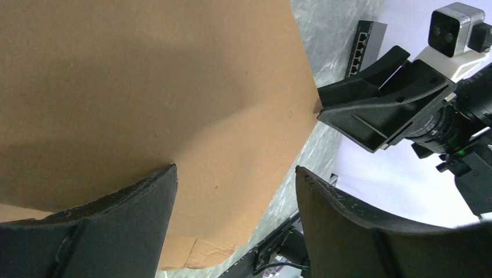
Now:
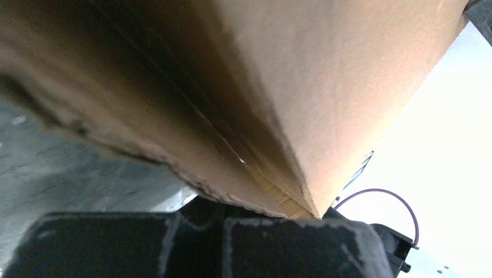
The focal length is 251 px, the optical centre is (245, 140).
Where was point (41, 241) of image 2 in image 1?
on the gripper
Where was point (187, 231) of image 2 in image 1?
on the gripper
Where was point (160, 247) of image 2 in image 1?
on the gripper
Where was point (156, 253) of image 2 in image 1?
on the gripper
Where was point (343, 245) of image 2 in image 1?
on the gripper
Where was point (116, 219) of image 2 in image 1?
on the gripper
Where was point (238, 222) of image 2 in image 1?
on the gripper
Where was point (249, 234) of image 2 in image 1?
on the gripper
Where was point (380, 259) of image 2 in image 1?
on the gripper
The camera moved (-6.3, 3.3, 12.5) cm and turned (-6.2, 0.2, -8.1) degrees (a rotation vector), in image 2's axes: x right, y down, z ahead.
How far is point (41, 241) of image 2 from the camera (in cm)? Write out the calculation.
Same point in image 1: it moves with the camera, so can't triangulate
Estimated depth: about 3.1 cm
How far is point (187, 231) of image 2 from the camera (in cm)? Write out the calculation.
Same point in image 1: it moves with the camera, so can't triangulate
Estimated depth: about 3.9 cm
